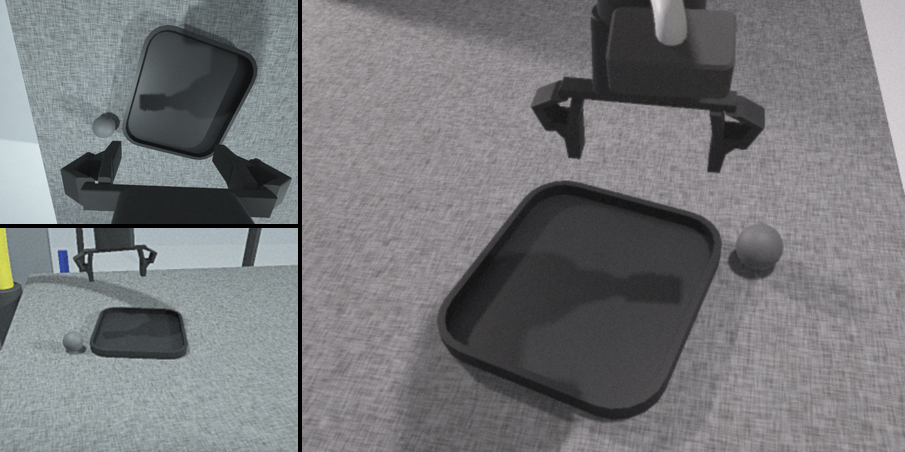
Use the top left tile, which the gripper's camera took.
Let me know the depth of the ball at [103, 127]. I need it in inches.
around 9.2 inches
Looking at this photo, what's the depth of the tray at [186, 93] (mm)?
around 255 millimeters
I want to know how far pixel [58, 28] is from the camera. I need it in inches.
around 8.6 inches
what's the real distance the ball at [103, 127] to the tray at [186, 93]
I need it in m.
around 0.157 meters
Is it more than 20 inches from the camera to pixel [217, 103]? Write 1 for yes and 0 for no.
0
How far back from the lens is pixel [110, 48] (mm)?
around 230 millimeters
